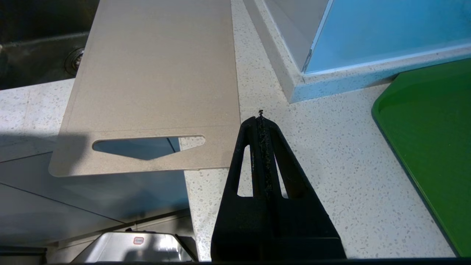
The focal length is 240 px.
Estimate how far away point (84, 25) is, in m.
0.700
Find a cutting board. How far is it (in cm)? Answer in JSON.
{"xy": [154, 90], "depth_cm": 36.4}
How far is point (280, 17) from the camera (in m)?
0.342
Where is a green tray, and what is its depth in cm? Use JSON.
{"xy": [421, 110], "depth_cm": 36.5}
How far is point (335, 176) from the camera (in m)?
0.309
